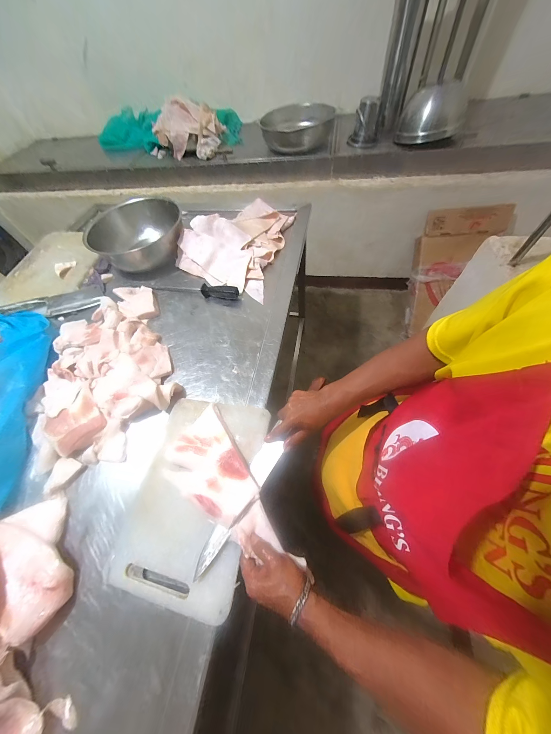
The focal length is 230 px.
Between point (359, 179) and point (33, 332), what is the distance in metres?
1.546

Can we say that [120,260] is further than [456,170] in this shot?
No

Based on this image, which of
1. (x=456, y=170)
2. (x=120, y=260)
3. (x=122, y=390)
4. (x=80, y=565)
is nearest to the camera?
(x=80, y=565)

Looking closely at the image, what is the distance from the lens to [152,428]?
553mm

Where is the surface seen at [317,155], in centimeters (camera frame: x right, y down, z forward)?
(22.2, -113.0, 125.0)

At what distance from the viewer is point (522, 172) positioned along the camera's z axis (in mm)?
1100

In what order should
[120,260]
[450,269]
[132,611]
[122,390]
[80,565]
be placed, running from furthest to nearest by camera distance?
[450,269] > [120,260] > [122,390] > [80,565] > [132,611]

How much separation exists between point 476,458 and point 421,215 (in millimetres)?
1539

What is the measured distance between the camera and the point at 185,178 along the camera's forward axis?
1363 mm

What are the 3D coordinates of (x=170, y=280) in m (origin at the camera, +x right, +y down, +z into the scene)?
(-0.374, -0.310, 0.837)

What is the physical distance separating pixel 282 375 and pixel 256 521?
111.9cm

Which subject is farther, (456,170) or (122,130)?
(122,130)

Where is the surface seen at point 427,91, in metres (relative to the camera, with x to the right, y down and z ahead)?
(0.651, -1.180, 1.003)

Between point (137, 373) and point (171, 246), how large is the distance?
1.591 ft

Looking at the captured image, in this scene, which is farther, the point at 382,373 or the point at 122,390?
the point at 122,390

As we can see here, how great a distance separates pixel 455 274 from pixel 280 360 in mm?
1118

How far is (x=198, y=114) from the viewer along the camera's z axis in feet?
4.066

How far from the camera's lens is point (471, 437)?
0.676ft

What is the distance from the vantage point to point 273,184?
4.244 feet

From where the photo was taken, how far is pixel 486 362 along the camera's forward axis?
8.68 inches

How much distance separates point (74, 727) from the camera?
1.078ft

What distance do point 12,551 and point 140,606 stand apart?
244mm

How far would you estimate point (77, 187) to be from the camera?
5.013 feet
